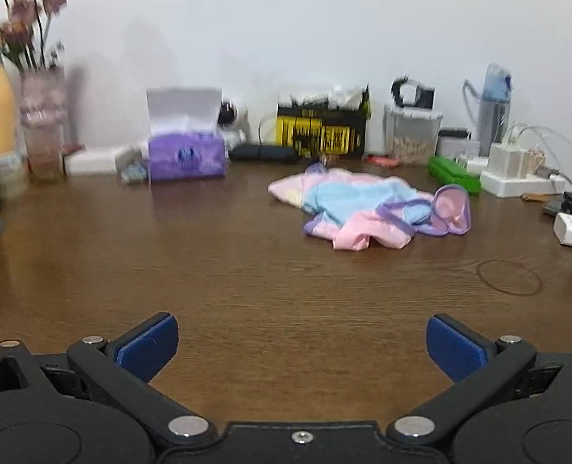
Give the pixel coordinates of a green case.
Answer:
(453, 176)

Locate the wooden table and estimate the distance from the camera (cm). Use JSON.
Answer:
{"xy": [241, 274], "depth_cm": 39.9}

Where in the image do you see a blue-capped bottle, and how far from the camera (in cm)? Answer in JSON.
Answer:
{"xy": [494, 104], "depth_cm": 76.2}

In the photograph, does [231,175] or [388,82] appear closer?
[231,175]

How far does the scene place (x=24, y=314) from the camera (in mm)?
301

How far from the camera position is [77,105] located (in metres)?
0.90

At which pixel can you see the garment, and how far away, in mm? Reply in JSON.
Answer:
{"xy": [370, 210], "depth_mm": 478}

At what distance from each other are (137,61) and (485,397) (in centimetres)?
99.5

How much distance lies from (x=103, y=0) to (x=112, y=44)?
13.0cm

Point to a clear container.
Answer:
[412,135]

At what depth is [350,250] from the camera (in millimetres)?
448

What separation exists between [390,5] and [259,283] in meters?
0.72

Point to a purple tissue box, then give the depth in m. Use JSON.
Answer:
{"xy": [187, 155], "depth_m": 0.659}

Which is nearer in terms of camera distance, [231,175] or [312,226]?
[312,226]

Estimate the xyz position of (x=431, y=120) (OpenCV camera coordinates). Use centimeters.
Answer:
(31.0, -23.7, 76.1)

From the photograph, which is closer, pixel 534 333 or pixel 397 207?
pixel 534 333

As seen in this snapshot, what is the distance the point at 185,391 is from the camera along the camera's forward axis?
247 mm

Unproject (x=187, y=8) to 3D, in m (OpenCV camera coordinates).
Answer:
(-0.241, -0.530, 0.790)

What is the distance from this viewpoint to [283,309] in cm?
34.2

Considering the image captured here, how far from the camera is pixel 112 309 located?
324mm

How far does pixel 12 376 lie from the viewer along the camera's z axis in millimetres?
76

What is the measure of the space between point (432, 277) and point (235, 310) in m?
0.20

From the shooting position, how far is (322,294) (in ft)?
1.20
